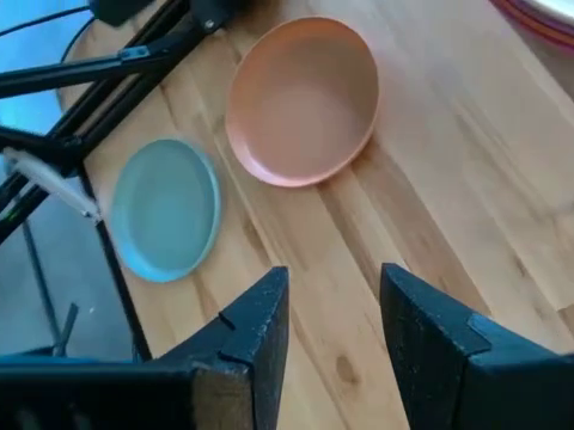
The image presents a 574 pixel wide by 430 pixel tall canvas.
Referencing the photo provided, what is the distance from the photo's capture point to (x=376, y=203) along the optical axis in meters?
0.390

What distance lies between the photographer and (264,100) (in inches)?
18.21

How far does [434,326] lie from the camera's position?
70mm

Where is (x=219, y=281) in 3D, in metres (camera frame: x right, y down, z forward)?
(-0.082, 0.081, 0.479)

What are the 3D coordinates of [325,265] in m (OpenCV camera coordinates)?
(0.042, 0.054, 0.413)

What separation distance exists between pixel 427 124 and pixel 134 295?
1.445 feet

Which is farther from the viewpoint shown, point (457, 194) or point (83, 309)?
point (83, 309)

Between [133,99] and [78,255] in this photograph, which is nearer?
[133,99]

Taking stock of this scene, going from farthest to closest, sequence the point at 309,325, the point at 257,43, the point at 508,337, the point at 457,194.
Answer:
the point at 257,43 → the point at 309,325 → the point at 457,194 → the point at 508,337

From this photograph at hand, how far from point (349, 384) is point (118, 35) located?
0.586 meters

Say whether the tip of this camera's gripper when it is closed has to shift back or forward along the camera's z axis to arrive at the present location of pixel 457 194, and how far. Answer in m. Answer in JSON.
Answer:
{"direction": "forward", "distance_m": 0.245}

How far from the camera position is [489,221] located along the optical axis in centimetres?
33.9

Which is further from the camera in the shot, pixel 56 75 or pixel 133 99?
pixel 133 99

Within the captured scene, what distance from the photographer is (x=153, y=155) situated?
53.6 cm

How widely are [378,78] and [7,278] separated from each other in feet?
8.285

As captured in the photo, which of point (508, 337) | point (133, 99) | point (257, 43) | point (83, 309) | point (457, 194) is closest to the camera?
point (508, 337)

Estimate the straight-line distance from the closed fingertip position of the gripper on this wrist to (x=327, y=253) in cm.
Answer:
30.6

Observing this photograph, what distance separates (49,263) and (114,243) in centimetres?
181.8

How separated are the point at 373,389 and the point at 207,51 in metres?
0.451

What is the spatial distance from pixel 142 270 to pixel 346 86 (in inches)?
13.94

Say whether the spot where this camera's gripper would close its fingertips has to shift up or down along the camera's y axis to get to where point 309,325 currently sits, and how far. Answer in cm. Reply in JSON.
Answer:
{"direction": "down", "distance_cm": 10.0}

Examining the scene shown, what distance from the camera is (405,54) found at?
384 mm

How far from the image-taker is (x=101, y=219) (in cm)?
59.4

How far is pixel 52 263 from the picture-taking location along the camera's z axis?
206.7cm

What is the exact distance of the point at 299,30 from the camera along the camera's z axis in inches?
17.07

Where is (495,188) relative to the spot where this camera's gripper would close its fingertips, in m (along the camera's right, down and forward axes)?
(0.171, -0.043, 0.229)

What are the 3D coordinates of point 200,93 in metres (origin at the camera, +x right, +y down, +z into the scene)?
(-0.113, -0.159, 0.513)
